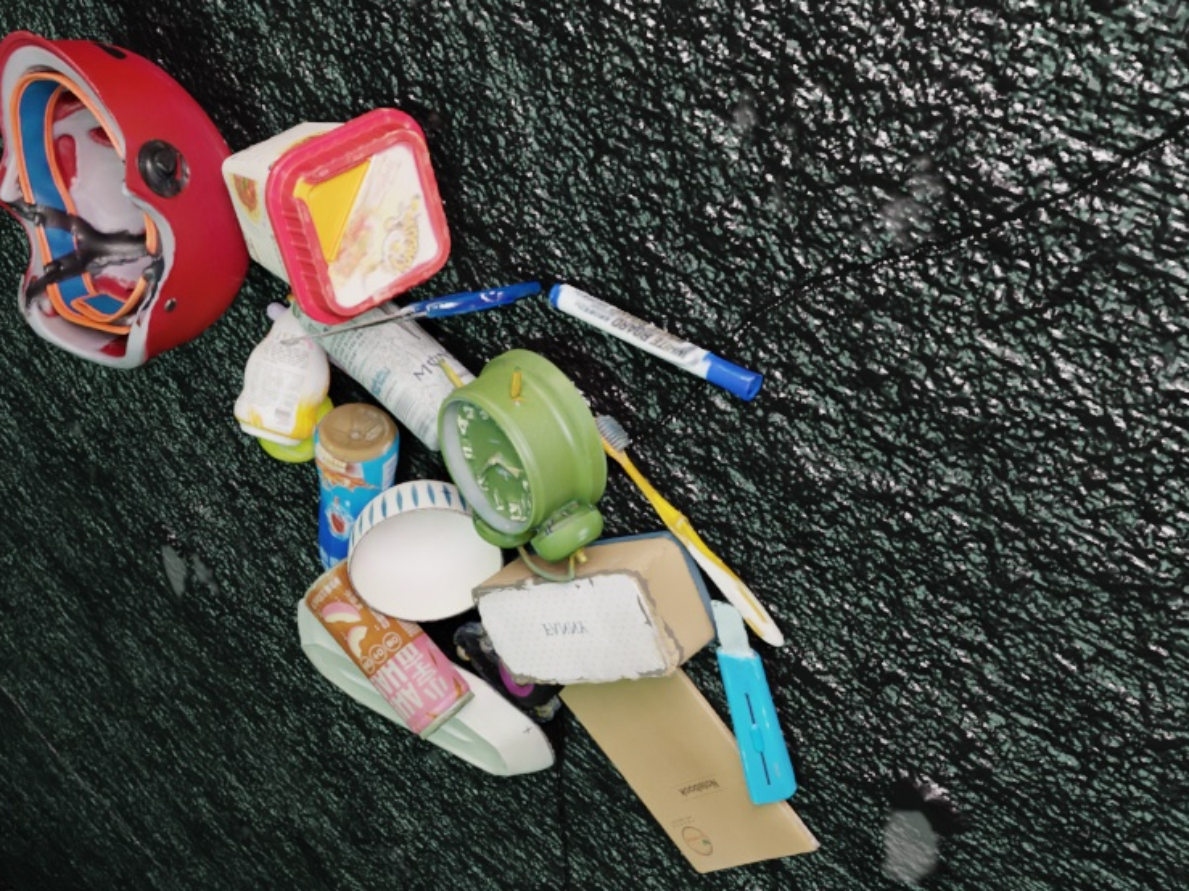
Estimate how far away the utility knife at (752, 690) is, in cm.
99.2
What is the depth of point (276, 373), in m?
1.069
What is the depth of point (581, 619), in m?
0.992
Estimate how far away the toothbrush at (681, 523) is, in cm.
95.3
